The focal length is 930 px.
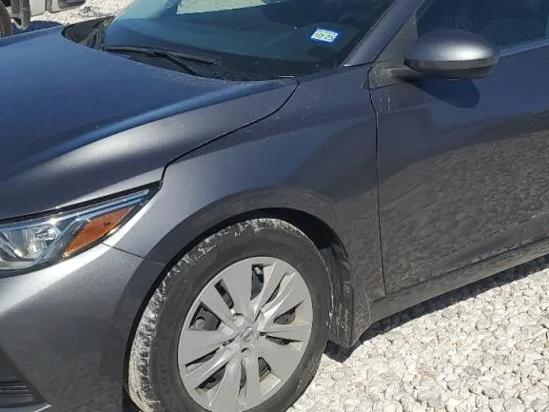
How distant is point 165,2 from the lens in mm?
4085

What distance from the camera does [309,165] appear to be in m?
2.95

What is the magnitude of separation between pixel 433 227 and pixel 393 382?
0.59 meters

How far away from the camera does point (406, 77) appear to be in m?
3.18

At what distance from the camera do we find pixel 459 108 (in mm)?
3280

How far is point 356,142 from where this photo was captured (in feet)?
10.0

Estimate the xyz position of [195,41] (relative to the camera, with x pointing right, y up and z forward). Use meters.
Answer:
(-0.30, 0.64, 3.58)

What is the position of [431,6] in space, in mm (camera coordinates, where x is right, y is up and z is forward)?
(569, 724, 3308)

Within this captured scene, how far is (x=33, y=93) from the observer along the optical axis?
10.6 ft

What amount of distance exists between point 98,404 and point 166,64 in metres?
1.26

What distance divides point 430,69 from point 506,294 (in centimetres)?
141

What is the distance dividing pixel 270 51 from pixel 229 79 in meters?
0.25

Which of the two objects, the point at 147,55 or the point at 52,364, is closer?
the point at 52,364

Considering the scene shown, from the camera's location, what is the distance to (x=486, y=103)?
3347 millimetres

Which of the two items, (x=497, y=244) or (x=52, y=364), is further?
(x=497, y=244)

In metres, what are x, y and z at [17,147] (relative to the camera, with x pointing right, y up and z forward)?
(-0.78, 0.18, 2.84)

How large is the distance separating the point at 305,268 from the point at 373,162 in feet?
1.40

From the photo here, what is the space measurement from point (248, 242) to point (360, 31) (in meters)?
0.91

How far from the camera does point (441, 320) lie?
12.7ft

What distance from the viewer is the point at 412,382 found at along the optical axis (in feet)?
11.3
